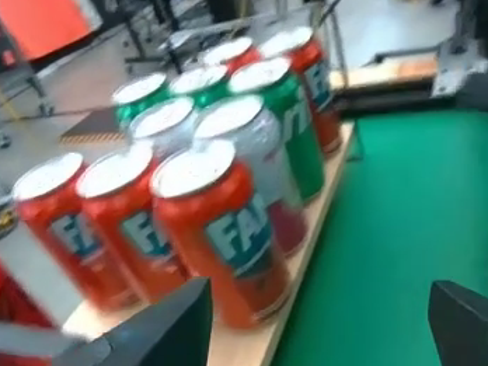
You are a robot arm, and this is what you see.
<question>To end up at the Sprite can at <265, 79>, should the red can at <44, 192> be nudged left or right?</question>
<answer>Right</answer>
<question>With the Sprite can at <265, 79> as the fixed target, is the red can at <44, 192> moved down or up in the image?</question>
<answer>Up</answer>
